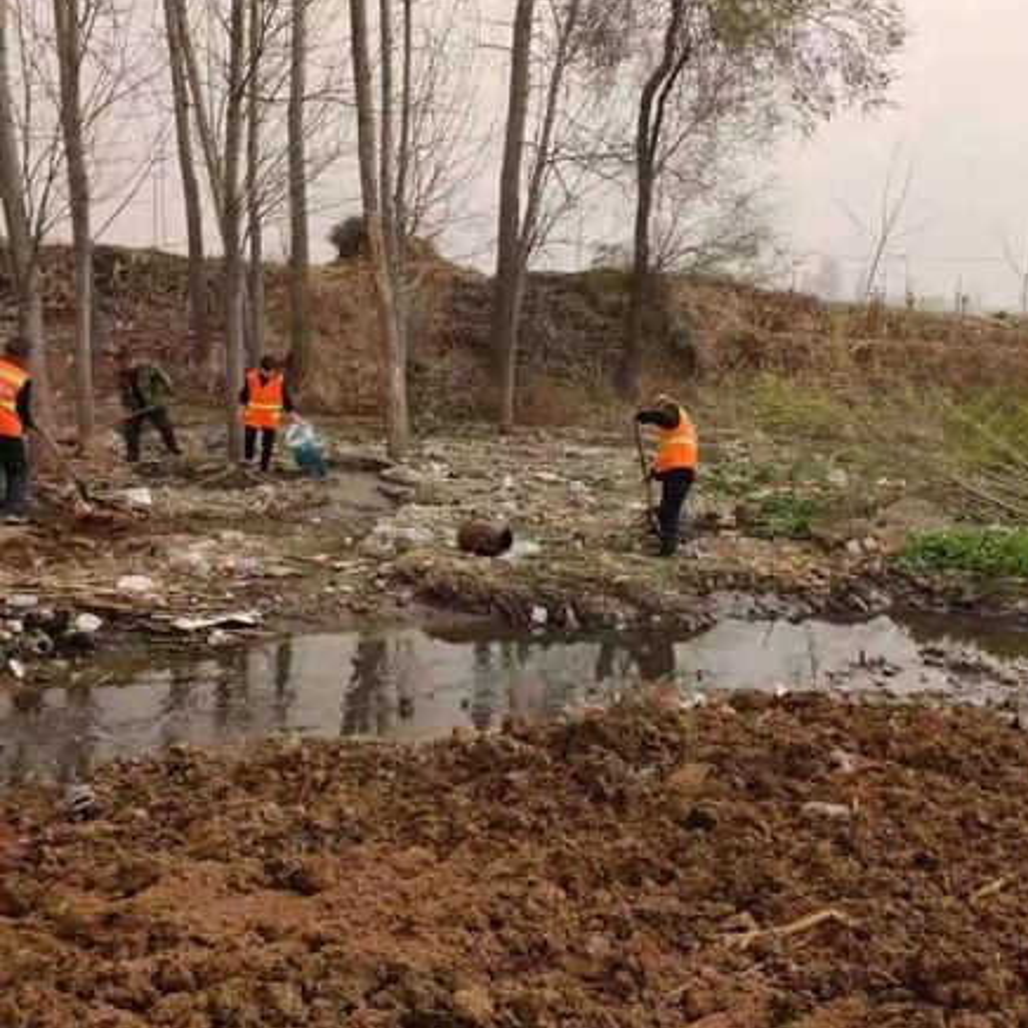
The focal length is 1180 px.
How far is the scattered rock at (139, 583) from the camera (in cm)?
775.4
